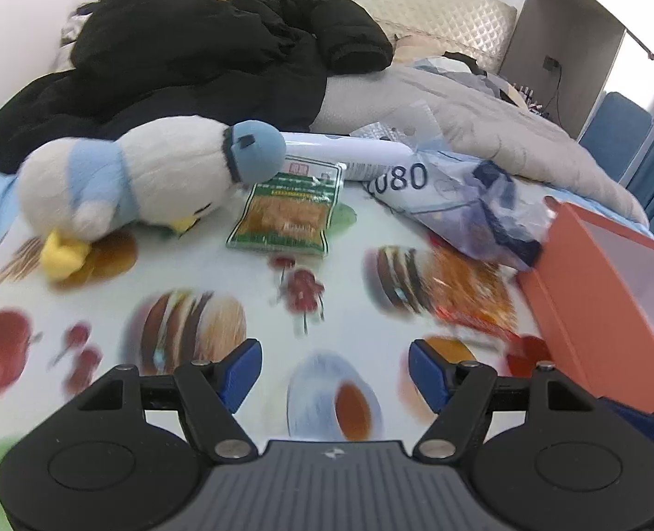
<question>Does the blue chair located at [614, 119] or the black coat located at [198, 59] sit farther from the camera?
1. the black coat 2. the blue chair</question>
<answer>2.</answer>
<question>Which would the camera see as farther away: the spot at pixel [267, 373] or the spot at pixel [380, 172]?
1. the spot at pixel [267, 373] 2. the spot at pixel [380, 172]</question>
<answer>2.</answer>
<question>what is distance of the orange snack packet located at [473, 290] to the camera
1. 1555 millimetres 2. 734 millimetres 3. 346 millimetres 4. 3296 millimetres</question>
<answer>3.</answer>
